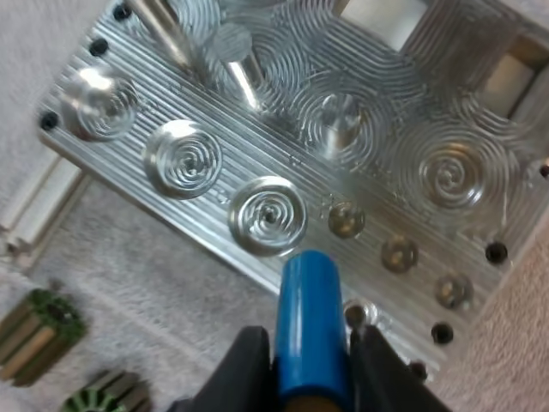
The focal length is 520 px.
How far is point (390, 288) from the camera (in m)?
0.26
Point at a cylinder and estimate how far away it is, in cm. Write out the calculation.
Location: (157, 15)
Edge pixels: (154, 37), (177, 20)
Size in the image = √((177 − 154)² + (37 − 20)²) = 29 px
Real size ≈ 1.5 cm
Depth = focal length × real size / size in the image = 520 × 1.5 / 29 = 26.9 cm
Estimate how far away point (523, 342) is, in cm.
30.8
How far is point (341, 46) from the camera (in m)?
0.28
